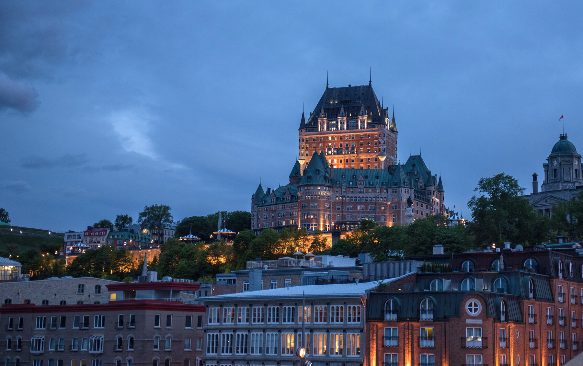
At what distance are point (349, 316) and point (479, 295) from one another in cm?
1098

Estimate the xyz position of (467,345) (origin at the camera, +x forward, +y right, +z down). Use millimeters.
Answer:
(63375, 13402, 12342)

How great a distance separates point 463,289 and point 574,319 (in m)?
12.4

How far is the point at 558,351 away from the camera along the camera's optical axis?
2842 inches

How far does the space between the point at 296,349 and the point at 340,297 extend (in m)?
6.45

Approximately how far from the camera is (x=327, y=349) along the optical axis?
227 feet

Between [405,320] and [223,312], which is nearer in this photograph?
[405,320]

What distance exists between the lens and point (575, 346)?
246ft

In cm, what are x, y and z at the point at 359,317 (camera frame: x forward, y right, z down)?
(6781, 553, 1096)

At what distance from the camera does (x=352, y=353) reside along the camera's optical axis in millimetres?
67438

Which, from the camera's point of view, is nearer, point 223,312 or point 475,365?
point 475,365

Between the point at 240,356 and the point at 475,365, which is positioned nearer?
the point at 475,365

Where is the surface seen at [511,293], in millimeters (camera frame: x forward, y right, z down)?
(68938, 18199, 9160)

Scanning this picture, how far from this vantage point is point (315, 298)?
70.5 m

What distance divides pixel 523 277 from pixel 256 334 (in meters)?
23.7

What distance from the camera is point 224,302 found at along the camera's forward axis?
7731 cm

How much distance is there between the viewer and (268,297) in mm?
73625

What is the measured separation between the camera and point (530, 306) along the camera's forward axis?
69.0m

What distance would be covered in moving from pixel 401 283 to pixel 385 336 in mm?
7362

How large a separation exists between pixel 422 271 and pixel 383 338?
13.3 m

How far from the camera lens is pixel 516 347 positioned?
6644 cm
